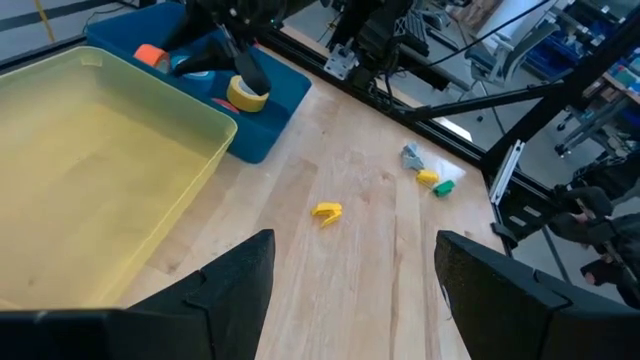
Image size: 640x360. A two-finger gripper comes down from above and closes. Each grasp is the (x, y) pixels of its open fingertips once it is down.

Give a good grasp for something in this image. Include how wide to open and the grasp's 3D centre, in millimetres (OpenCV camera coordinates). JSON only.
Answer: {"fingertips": [[321, 231], [327, 200]], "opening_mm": 57, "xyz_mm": [2, 42, 430]}

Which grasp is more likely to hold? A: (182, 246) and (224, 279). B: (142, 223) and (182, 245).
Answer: B

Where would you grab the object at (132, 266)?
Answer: [[153, 222], [179, 238]]

